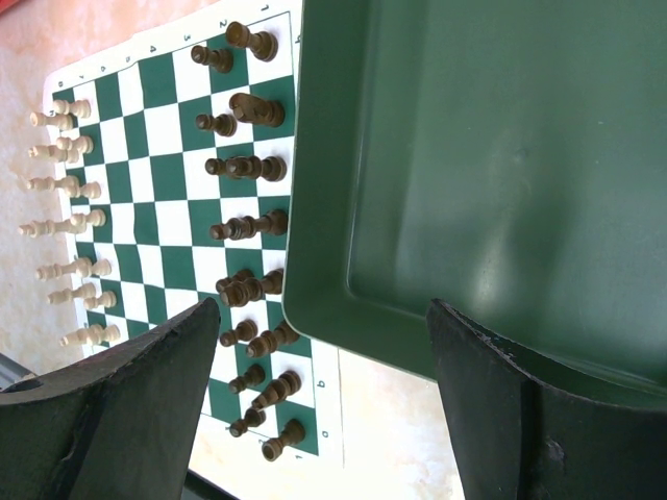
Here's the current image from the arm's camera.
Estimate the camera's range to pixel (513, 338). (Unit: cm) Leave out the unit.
21
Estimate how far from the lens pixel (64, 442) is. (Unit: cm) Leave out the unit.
6
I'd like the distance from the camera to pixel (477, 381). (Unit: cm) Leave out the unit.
10
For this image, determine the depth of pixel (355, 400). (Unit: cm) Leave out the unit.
27
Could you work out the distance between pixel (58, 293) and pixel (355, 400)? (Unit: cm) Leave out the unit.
32
